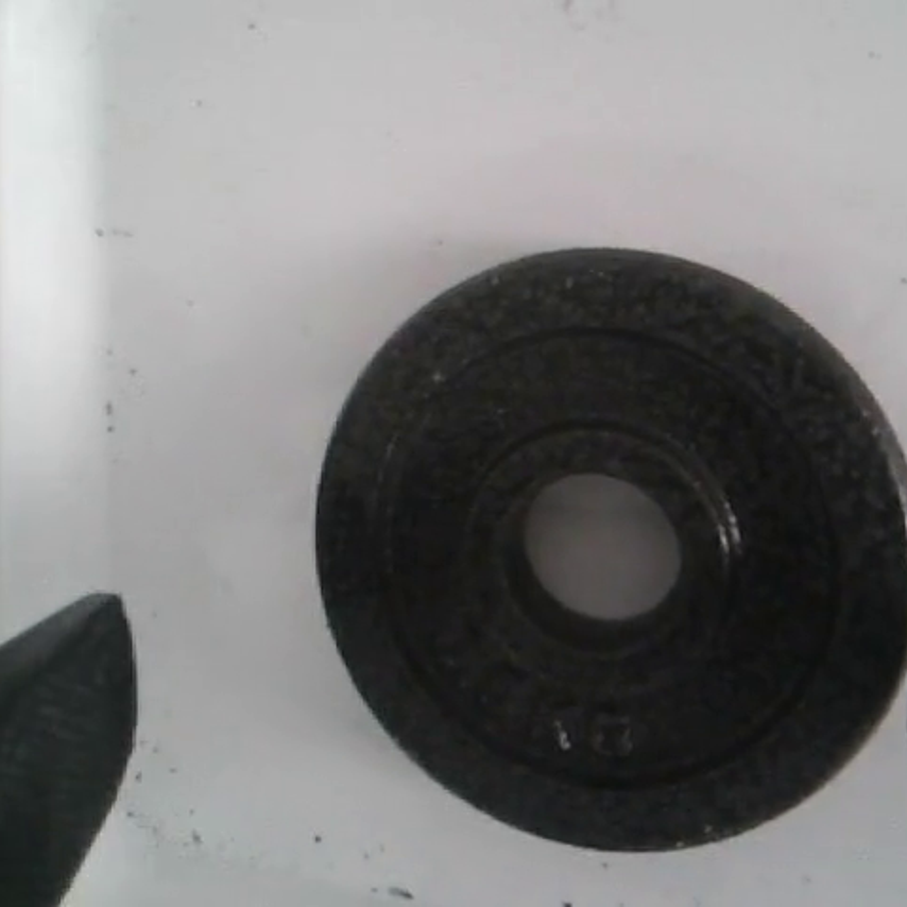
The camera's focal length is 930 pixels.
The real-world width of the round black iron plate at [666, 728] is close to 8.8 centimeters.
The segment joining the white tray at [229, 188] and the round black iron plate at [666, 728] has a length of 11.1 centimeters.
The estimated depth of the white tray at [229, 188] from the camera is 15.7 centimeters.
